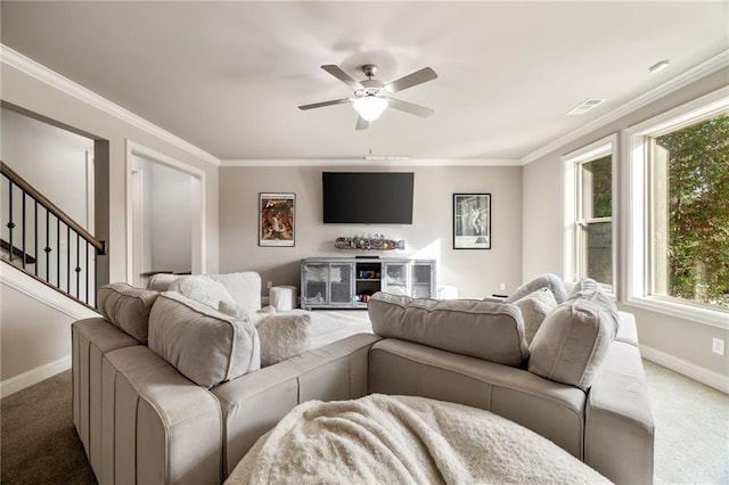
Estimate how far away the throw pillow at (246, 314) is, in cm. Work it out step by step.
Edge pixels: (218, 306), (275, 313)
Physical size ~ 25.9 cm
Size in pixels = sqrt((275 - 218)**2 + (313 - 306)**2) = 57 px
Focal length ~ 310 px
Distance = focal length * physical size / size in pixels = 310 * 25.9 / 57 = 140.9 cm
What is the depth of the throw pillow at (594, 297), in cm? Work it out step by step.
Edge pixels: (572, 288), (619, 327)
Physical size ~ 28.0 cm
Size in pixels = sqrt((619 - 572)**2 + (327 - 288)**2) = 61 px
Distance = focal length * physical size / size in pixels = 310 * 28.0 / 61 = 142.3 cm
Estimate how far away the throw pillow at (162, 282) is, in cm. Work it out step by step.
Edge pixels: (147, 287), (182, 275)
Physical size ~ 26.6 cm
Size in pixels = sqrt((182 - 147)**2 + (287 - 275)**2) = 37 px
Distance = focal length * physical size / size in pixels = 310 * 26.6 / 37 = 222.9 cm
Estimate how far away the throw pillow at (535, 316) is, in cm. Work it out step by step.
Edge pixels: (513, 302), (528, 346)
Physical size ~ 21.6 cm
Size in pixels = sqrt((528 - 513)**2 + (346 - 302)**2) = 46 px
Distance = focal length * physical size / size in pixels = 310 * 21.6 / 46 = 145.6 cm
